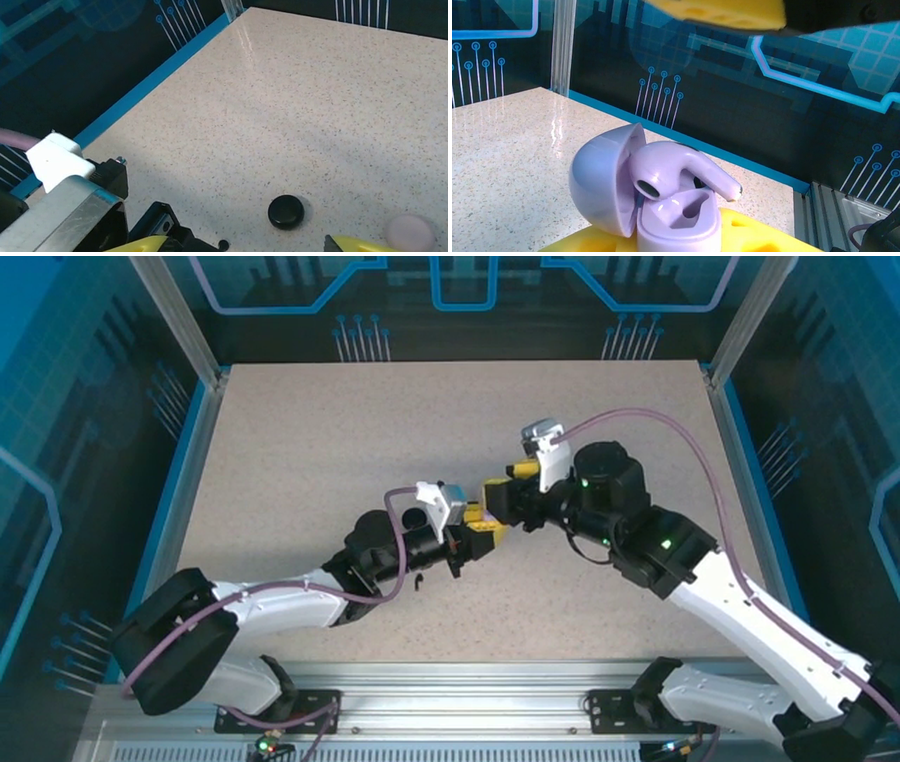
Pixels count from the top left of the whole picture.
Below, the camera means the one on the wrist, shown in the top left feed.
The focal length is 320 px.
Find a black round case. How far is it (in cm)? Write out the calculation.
Pixel: (286, 211)
Endpoints: (267, 212), (304, 212)
Size in pixels = 304 - 267 = 37 px
Real size ≈ 4.8 cm
Distance from the camera = focal length × real size / size in pixels = 320 × 4.8 / 37 = 41.5 cm
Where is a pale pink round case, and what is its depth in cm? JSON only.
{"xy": [411, 233], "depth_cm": 36.0}
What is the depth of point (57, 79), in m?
0.656
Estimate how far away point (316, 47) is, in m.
0.663
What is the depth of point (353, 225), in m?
0.403
